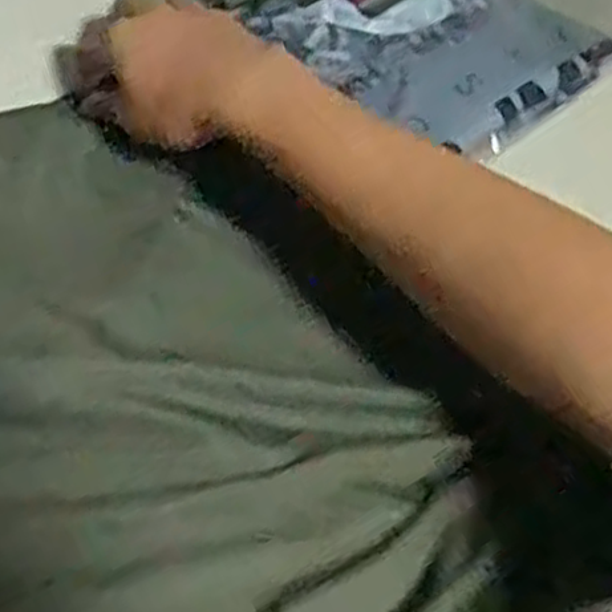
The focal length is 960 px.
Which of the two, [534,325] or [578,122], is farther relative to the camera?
[578,122]

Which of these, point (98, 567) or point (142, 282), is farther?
point (142, 282)

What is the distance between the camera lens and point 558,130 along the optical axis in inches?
29.42

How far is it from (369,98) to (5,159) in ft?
0.71

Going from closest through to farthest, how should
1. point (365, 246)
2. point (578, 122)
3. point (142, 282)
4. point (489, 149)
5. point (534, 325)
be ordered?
point (534, 325) < point (365, 246) < point (142, 282) < point (489, 149) < point (578, 122)

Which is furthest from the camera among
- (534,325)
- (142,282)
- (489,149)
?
(489,149)

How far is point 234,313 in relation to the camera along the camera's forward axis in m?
0.49

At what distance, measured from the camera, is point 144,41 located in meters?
0.51

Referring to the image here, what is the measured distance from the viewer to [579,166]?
2.453 ft

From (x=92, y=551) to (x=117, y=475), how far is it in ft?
0.11

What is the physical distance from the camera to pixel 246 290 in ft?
1.64

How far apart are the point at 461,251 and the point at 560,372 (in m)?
0.06

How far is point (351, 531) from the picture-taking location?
0.42 metres

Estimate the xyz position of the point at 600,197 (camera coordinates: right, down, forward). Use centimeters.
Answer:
(22.7, -8.4, 74.6)

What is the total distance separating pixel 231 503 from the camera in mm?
431

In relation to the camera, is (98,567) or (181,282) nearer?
(98,567)

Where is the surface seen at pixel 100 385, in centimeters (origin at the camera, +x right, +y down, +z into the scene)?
(-9.7, 3.8, 45.5)

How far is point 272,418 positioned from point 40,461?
0.11 metres

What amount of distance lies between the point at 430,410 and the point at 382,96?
0.706 feet

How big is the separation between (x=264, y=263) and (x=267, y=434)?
10.9 centimetres

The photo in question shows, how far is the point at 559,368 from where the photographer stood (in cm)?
39.1

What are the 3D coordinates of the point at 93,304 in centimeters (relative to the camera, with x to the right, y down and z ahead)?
(-10.7, -0.1, 48.5)

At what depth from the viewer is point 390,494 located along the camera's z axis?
1.411 feet
